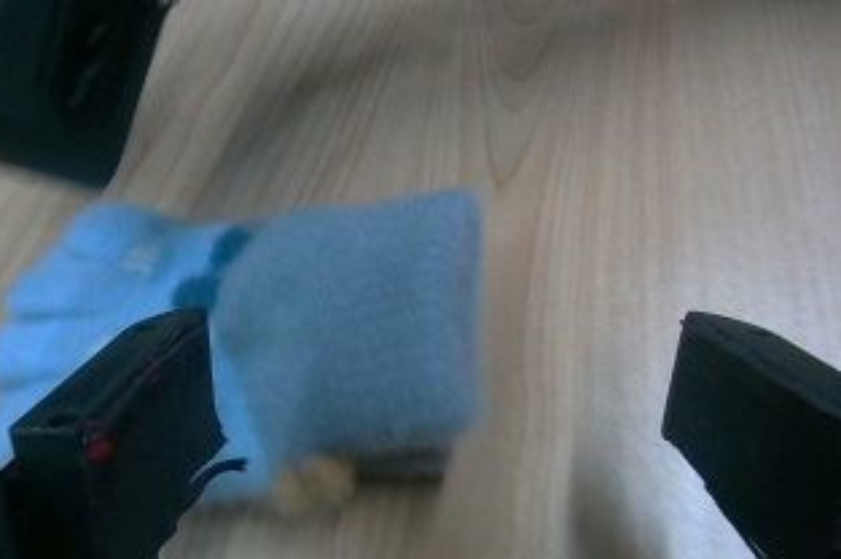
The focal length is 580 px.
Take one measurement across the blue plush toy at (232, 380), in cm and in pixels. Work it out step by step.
True size: about 6.6 cm
Edge pixels: (226, 224), (237, 501)
Size in the image = sqrt((237 - 226)^2 + (501 - 224)^2) = 277 px
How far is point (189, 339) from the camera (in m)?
0.087
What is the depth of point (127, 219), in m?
0.156
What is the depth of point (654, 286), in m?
0.143
